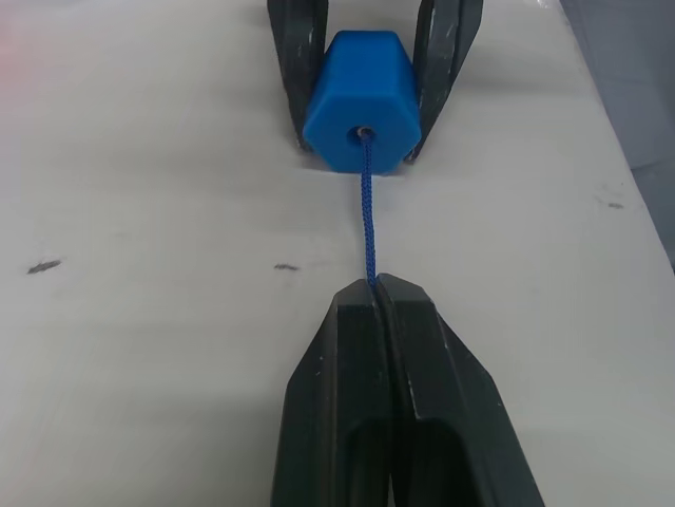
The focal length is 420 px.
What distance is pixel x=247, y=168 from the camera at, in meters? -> around 0.131 meters
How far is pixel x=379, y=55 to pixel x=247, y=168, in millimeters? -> around 51 millimeters
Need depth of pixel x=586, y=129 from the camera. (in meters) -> around 0.151 meters
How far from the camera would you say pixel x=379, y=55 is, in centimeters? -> around 11.3 centimeters
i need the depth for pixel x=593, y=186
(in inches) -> around 5.4 inches
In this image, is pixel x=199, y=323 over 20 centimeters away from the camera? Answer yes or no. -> no
